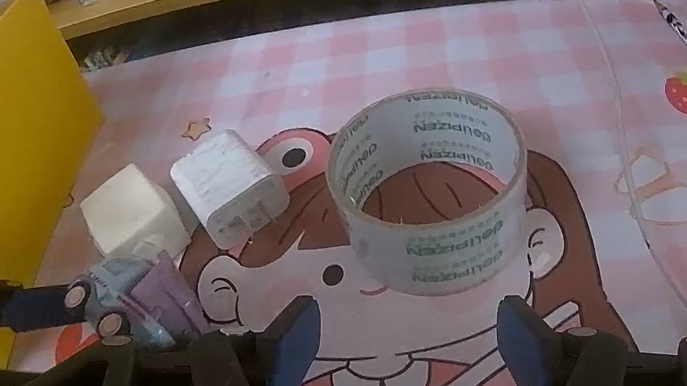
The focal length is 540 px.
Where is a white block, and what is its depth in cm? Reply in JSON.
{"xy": [228, 185], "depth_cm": 24.7}
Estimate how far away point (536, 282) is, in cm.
21.8
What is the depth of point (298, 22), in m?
0.425
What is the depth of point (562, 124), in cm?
28.0
